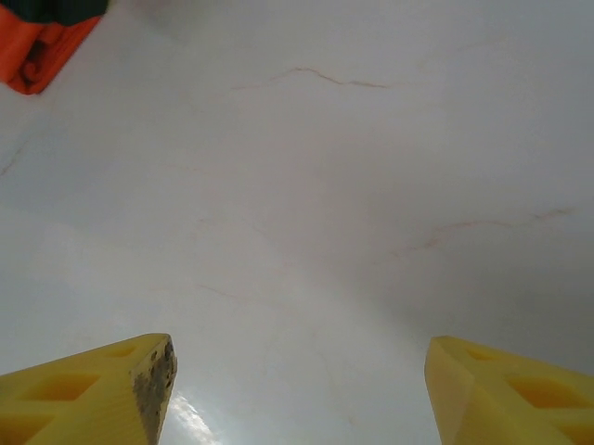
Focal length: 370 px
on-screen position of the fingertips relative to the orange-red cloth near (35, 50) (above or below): below
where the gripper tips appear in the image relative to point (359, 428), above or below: above
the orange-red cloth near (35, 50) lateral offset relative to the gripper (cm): 26.5 to the left
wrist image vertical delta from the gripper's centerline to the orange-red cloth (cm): 6.4 up
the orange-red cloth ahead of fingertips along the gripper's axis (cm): 33.0
